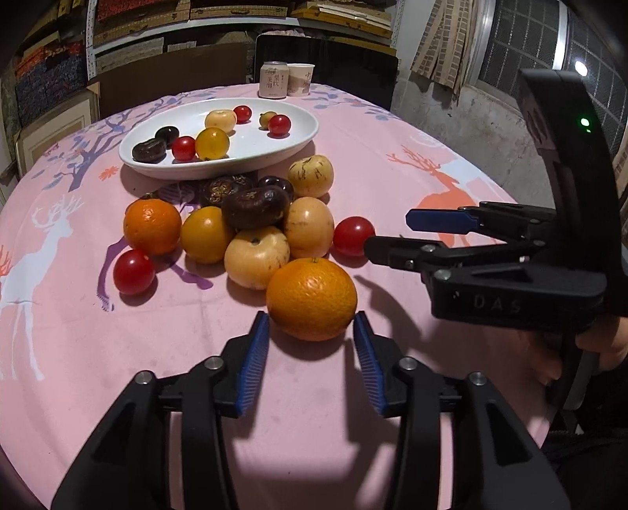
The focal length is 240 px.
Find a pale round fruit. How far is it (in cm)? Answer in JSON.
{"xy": [256, 256], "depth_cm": 13.1}
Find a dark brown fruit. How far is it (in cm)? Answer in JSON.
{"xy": [255, 207], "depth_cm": 12.9}
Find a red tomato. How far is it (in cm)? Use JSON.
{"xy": [353, 235], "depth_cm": 16.3}
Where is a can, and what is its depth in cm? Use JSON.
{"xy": [272, 81], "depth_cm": 41.8}
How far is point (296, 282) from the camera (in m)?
0.11
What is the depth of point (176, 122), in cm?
28.7
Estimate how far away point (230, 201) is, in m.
0.13
